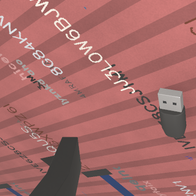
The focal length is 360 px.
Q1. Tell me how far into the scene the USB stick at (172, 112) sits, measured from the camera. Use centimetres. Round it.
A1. 19 centimetres

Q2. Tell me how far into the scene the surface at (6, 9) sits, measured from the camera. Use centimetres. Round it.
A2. 19 centimetres

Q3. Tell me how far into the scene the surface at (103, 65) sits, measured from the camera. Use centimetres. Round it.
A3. 19 centimetres

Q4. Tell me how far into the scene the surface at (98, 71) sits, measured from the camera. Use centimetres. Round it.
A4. 20 centimetres

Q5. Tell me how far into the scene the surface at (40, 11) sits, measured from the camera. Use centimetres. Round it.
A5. 18 centimetres

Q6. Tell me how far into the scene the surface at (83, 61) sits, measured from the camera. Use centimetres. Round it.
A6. 20 centimetres

